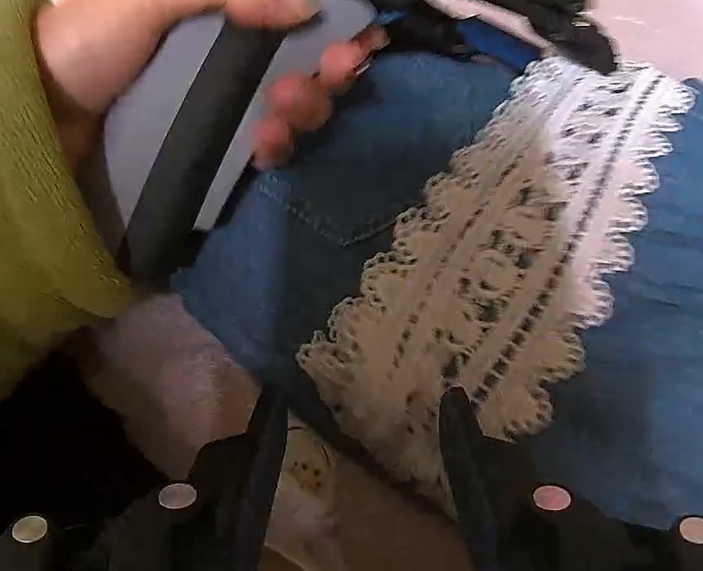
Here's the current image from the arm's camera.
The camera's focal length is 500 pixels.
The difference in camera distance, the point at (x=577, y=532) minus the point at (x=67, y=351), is -13.7 centimetres.
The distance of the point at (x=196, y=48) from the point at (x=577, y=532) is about 14.7 centimetres.
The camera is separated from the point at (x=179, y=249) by 14.4 centimetres.
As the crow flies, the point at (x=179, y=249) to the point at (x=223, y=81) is 5.1 centimetres.
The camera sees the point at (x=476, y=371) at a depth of 13.5 centimetres.
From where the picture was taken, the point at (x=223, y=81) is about 13.3 centimetres away.
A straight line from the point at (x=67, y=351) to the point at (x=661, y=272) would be 24.0 centimetres long.
